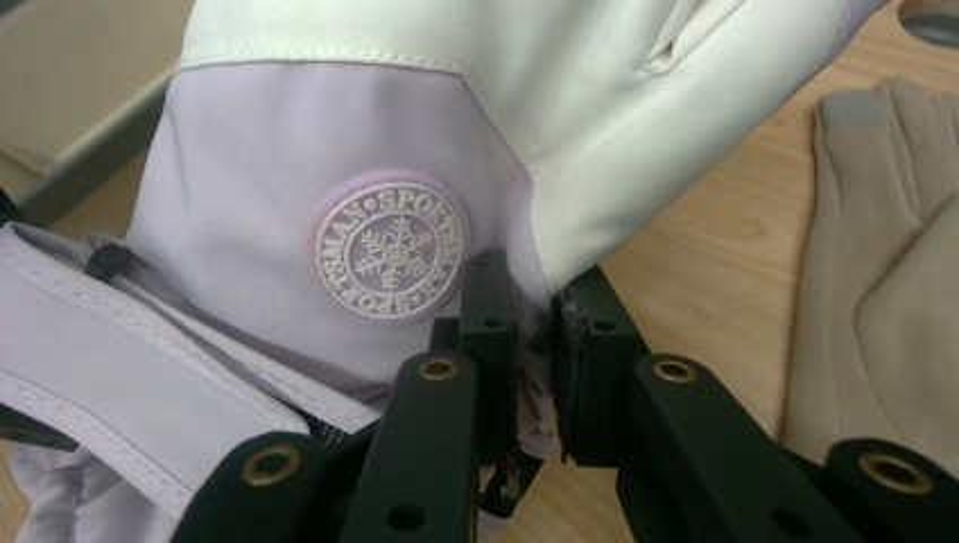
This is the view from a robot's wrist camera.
### Work out how far the round rubbery lilac badge is from the camera's viewpoint. Give it in cm. Answer in a sentence.
The distance between the lens and the round rubbery lilac badge is 8.8 centimeters.

### Is the round rubbery lilac badge more than 6 centimeters in width? Write 1 for yes and 0 for no.
0

